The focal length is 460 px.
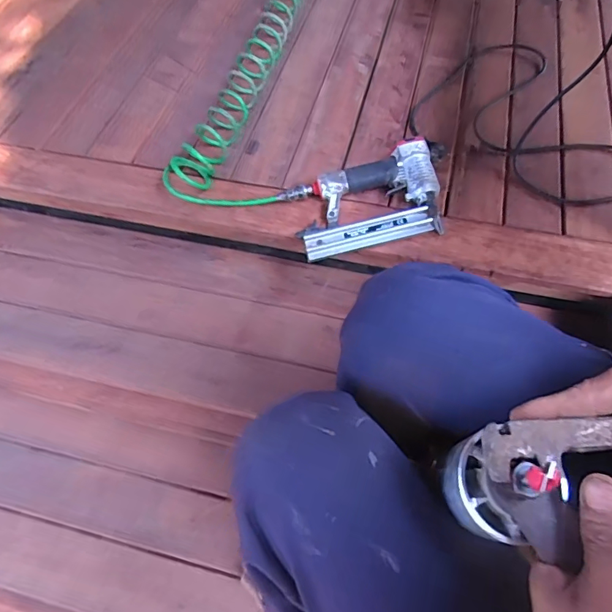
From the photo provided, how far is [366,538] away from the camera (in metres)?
0.31

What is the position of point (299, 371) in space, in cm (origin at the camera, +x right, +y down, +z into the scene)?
(-0.5, 9.7, 75.4)

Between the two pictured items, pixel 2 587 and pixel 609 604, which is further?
pixel 2 587

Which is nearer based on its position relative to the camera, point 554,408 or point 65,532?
point 554,408

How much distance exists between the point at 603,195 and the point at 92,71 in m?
0.99

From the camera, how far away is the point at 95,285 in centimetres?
86.2

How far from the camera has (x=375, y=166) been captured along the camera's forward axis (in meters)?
0.72

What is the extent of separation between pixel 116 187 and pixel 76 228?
0.539 feet

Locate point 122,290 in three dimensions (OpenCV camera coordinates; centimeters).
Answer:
(-31.6, -3.6, 85.2)

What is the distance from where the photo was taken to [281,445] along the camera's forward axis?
33.6 cm

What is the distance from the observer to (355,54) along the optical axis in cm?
88.9

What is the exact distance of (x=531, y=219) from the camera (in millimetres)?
685

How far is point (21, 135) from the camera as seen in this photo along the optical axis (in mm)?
865

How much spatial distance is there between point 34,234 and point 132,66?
381 mm

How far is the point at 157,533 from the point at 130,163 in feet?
1.96

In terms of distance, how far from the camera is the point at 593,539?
0.24 meters

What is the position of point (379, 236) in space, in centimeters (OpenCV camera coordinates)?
(11.4, -10.8, 68.7)

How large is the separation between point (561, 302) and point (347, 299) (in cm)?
34.9

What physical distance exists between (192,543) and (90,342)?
35.1 cm

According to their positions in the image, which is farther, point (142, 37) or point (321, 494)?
point (142, 37)

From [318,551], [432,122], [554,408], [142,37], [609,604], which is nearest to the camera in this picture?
[609,604]

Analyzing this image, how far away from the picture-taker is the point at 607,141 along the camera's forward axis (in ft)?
2.40

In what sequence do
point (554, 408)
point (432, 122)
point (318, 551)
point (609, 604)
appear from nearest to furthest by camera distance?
point (609, 604) → point (554, 408) → point (318, 551) → point (432, 122)
